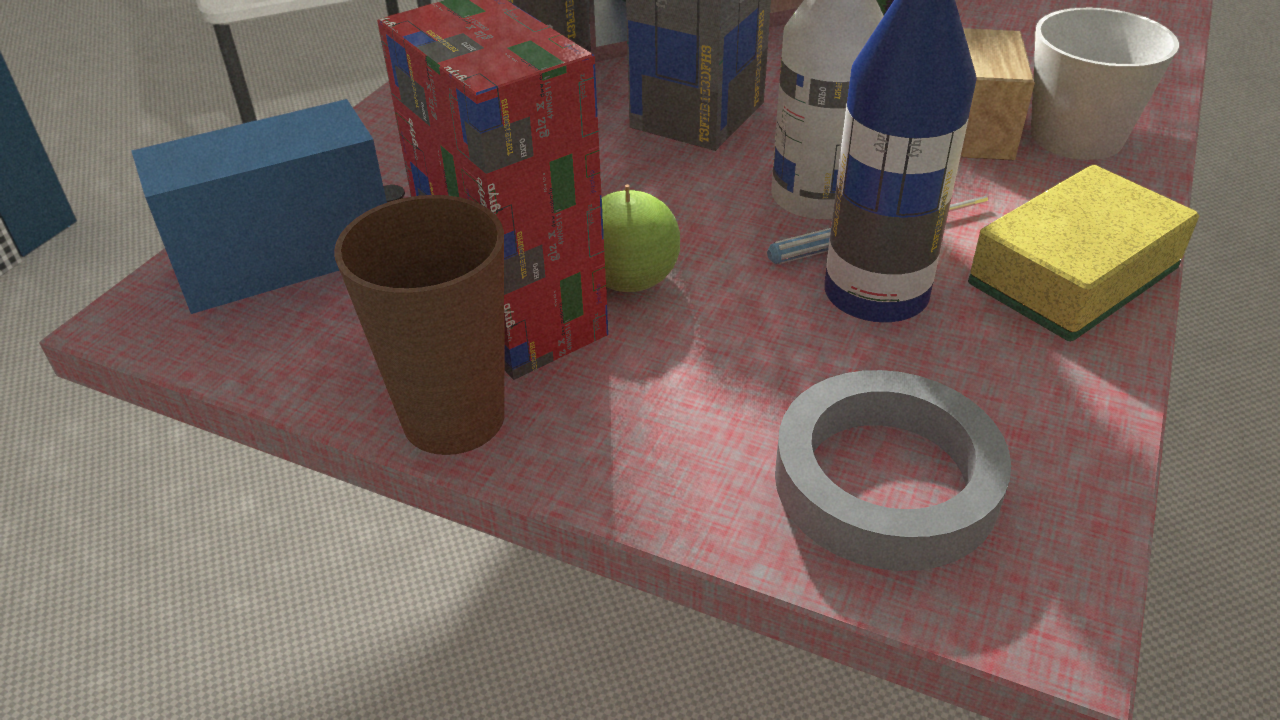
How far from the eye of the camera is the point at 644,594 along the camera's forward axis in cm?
147.7

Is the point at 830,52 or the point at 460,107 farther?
the point at 830,52

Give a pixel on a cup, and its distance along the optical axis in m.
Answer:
[1090, 91], 0.682 m

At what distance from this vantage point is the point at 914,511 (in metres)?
0.461

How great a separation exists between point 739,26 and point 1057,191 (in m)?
0.236

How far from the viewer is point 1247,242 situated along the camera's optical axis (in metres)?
2.081

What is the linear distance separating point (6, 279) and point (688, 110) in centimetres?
185.2

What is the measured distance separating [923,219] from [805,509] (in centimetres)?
17.8

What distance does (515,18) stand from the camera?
0.508 metres

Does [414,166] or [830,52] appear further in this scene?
[830,52]

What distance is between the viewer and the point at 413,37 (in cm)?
49.4

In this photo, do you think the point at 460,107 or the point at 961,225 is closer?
the point at 460,107

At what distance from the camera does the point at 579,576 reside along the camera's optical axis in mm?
1503

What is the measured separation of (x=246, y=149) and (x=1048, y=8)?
687 millimetres

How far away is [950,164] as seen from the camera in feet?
1.757

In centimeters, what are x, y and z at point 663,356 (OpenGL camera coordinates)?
(1.3, 0.2, -57.7)

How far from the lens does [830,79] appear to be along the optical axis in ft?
2.001

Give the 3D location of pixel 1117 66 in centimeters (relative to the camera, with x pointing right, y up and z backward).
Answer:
(30.4, 18.7, -66.3)
